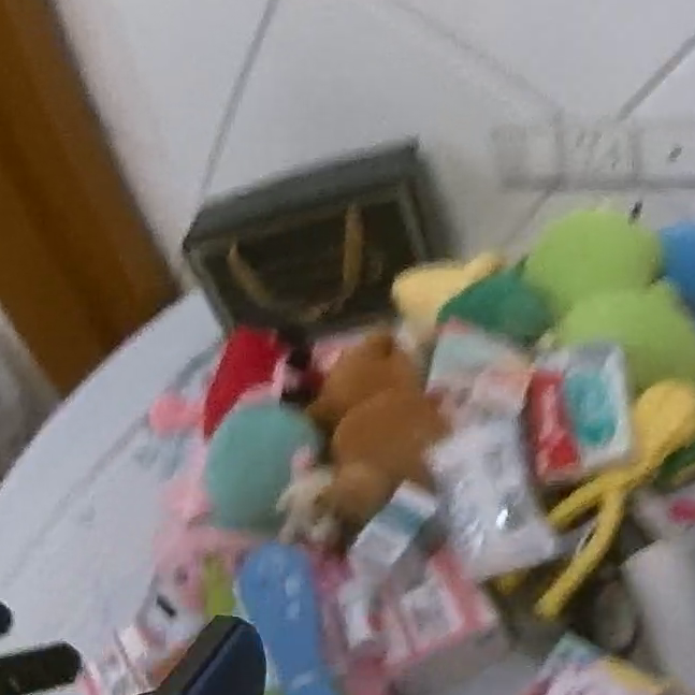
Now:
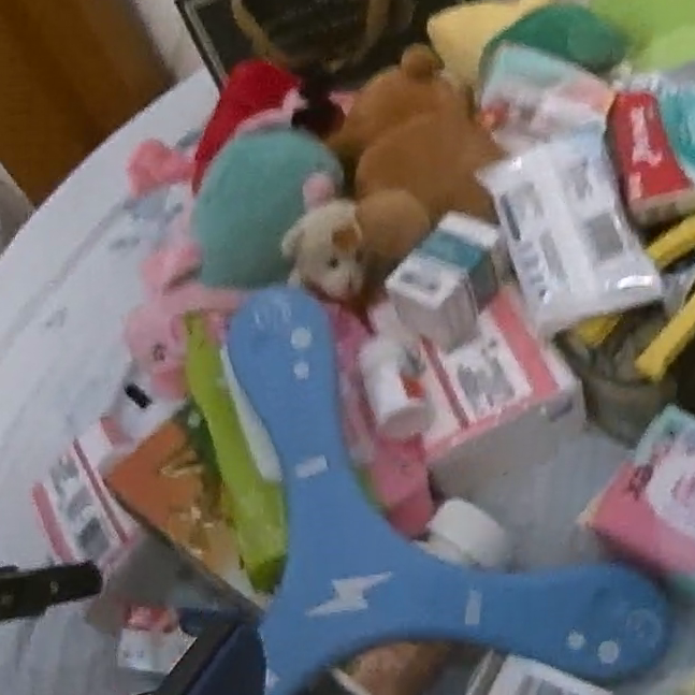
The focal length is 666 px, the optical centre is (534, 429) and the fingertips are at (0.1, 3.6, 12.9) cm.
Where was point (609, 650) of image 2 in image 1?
out of view
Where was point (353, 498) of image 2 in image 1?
out of view
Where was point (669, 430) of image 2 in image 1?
[564, 653]
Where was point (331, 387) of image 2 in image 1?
[315, 621]
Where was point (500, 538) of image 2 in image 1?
out of view
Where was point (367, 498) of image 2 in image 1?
out of view
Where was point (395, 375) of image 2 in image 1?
[362, 612]
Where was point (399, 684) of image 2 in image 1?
out of view
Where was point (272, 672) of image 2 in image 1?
out of view
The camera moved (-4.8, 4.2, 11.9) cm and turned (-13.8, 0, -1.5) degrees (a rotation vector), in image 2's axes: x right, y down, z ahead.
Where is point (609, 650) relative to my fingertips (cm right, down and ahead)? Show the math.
In image 1: out of view, so can't triangulate
Estimated depth ≈ 28.8 cm
Right of the camera ≈ 3.4 cm
Down from the camera ≈ 10.0 cm
Offset = (right, down, depth) − fingertips = (3.4, 10.0, 28.8) − (0.1, 3.6, 12.9) = (3.3, 6.4, 15.9) cm
Between the fingers? no
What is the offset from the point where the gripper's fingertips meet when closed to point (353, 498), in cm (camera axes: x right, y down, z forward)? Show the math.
In image 1: out of view, so can't triangulate
Estimated depth ≈ 29.1 cm
Right of the camera ≈ -8.2 cm
Down from the camera ≈ 3.1 cm
Offset = (right, down, depth) − fingertips = (-8.2, 3.1, 29.1) − (0.1, 3.6, 12.9) = (-8.3, -0.5, 16.2) cm
Between the fingers? no
